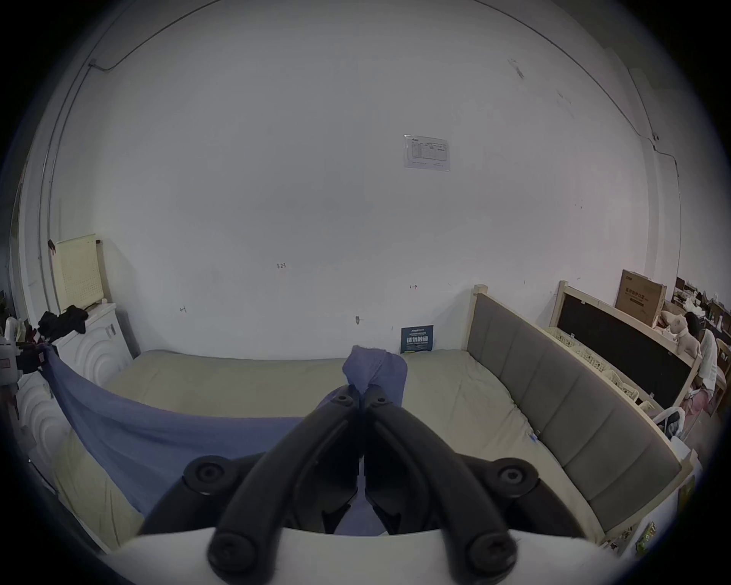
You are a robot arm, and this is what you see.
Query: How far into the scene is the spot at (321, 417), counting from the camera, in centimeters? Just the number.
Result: 7.5
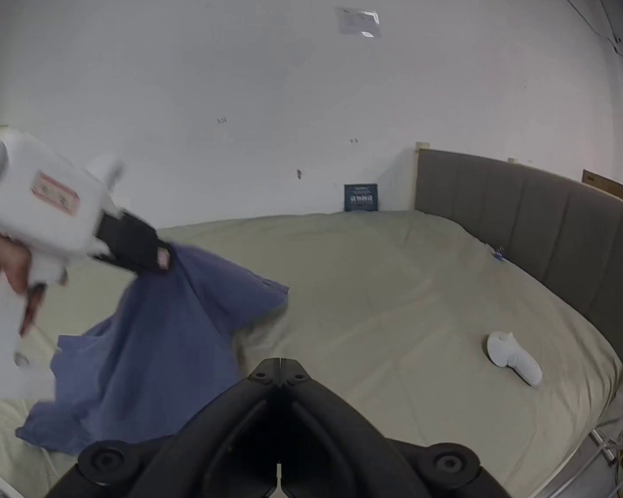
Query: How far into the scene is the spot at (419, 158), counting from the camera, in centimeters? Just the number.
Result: 108.7
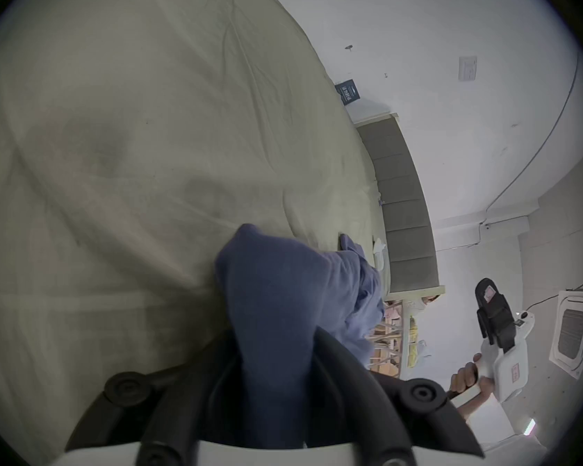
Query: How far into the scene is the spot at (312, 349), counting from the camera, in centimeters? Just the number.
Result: 7.7
